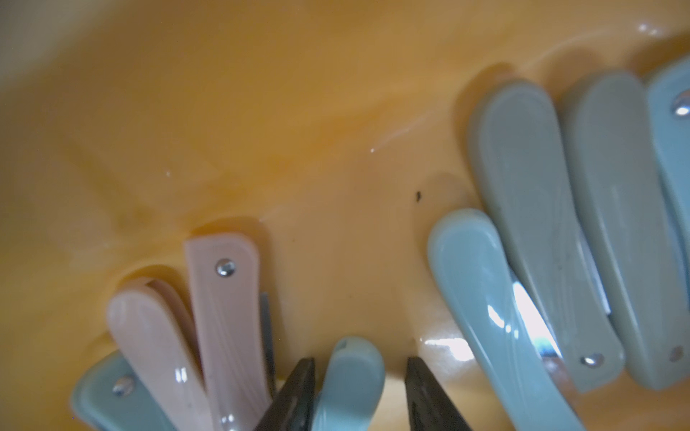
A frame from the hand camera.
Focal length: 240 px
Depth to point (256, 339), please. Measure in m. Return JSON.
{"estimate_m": 0.080}

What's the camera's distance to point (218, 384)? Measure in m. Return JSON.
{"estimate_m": 0.080}

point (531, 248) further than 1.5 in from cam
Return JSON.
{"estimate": true}

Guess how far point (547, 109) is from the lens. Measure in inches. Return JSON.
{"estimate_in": 2.6}

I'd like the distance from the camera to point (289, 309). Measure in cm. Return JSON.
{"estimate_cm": 8.6}

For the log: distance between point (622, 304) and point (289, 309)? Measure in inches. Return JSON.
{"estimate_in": 4.2}

